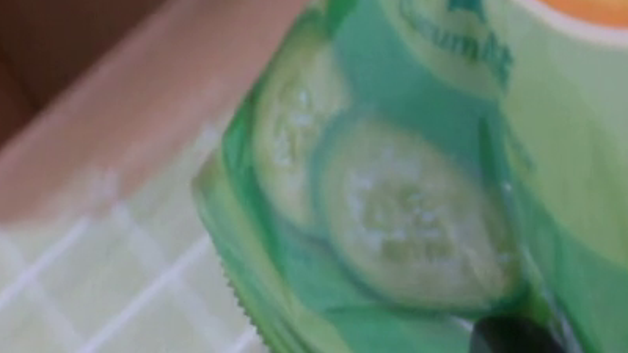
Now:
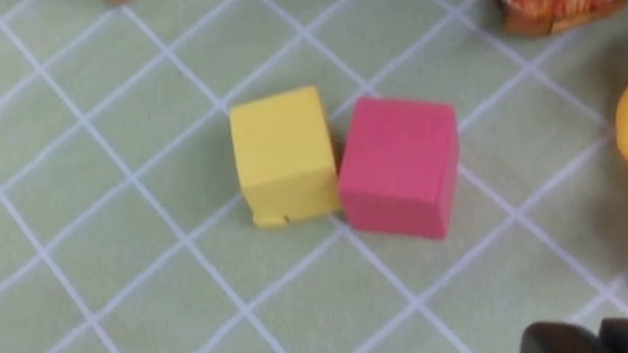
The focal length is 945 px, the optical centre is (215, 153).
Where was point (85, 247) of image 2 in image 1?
out of view
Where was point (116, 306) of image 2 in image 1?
out of view
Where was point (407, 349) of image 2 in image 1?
out of view
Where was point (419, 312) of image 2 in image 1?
out of view
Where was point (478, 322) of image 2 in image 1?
out of view
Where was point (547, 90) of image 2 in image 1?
out of view
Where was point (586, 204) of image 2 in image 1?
out of view
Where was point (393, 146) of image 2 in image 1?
out of view
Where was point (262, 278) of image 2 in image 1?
out of view
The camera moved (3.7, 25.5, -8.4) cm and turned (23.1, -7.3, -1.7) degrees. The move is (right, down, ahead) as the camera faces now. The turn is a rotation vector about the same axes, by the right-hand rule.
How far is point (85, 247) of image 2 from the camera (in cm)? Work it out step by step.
In image 1: out of view, so can't triangulate
Estimated depth ≈ 38.9 cm
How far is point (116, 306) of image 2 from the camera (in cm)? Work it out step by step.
In image 1: out of view, so can't triangulate
Estimated depth ≈ 37.2 cm
